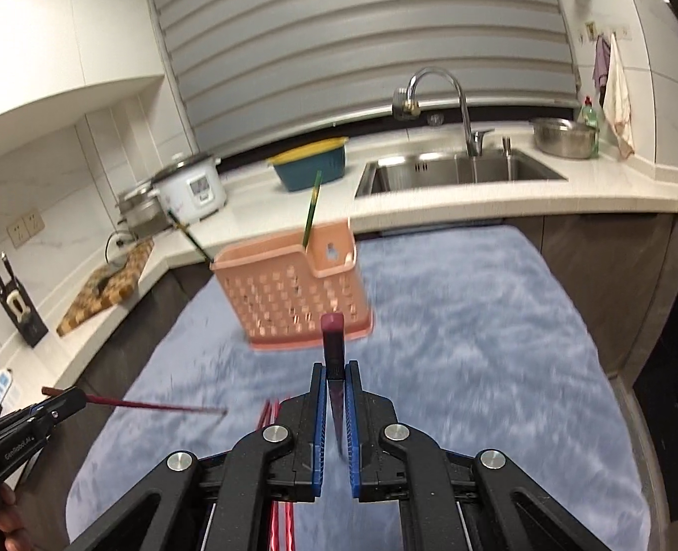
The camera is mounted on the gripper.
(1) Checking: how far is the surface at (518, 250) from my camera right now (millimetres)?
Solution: 478 mm
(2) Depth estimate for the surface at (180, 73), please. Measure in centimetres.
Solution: 103.1 cm
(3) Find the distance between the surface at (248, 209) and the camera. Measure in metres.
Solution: 0.949 m
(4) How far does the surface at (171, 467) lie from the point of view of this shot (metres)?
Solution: 0.053 m
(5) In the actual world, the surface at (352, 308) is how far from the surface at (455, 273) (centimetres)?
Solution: 19.0 cm
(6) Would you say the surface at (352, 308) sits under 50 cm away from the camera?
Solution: Yes
